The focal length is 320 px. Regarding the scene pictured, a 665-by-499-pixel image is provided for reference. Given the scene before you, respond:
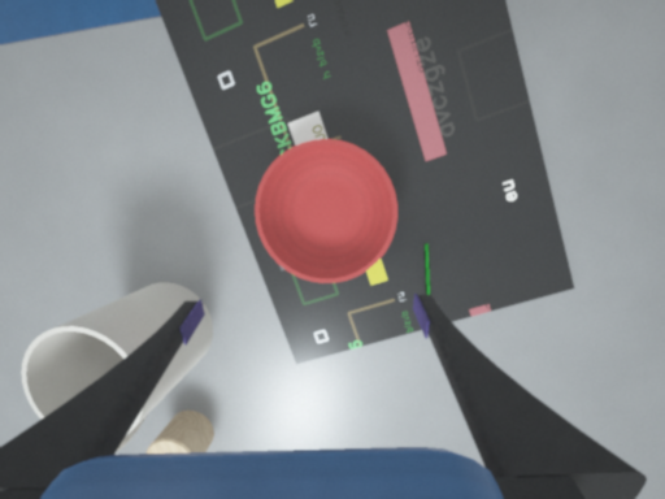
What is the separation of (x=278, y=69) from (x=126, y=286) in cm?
21.6

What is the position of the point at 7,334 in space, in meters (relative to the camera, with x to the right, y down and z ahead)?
(-0.301, 0.079, 0.297)

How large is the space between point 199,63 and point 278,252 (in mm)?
150

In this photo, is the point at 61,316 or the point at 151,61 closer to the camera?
the point at 151,61

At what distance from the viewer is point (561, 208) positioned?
23.0 cm

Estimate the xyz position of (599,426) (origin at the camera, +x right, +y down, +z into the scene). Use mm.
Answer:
(213, 142, 257)

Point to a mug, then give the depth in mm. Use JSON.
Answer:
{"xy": [91, 358], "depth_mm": 240}

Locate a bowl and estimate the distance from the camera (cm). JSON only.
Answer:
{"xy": [326, 211], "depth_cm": 24.1}

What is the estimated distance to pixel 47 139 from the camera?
0.26 meters

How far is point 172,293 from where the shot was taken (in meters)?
0.25

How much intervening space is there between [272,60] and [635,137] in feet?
0.84

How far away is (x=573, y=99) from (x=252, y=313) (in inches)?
11.08

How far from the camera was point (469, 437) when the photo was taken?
0.885 feet

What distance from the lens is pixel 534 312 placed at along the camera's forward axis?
0.805ft

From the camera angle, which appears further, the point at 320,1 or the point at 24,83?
the point at 24,83

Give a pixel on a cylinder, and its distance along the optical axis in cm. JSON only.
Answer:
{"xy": [185, 434], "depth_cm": 26.5}

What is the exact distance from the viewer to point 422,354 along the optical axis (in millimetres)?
260

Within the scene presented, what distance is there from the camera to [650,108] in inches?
8.38

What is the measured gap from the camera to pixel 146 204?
0.26 meters
